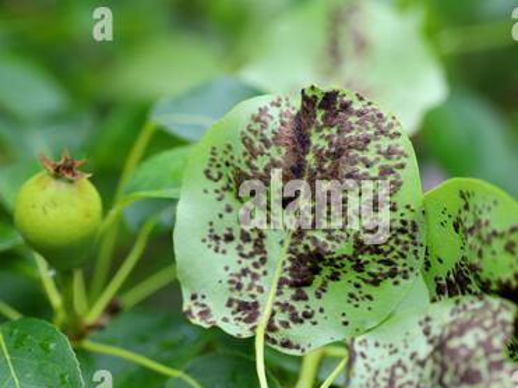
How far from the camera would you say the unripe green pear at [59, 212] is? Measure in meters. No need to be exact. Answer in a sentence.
Along the camera's viewing axis, the unripe green pear at [59, 212] is 0.32 m out.
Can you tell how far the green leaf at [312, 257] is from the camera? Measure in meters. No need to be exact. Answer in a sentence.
The z-distance from the camera to the green leaf at [312, 257] is 0.32 m.
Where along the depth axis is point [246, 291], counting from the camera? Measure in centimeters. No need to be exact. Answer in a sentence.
The estimated depth of point [246, 291] from the camera is 32 cm.
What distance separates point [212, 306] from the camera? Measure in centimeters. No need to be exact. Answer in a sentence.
Along the camera's viewing axis, point [212, 306] is 32 cm out.
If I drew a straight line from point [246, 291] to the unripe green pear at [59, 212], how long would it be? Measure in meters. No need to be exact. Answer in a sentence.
As the crow flies, point [246, 291] to the unripe green pear at [59, 212] is 0.05 m.
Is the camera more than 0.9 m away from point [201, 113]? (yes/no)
no
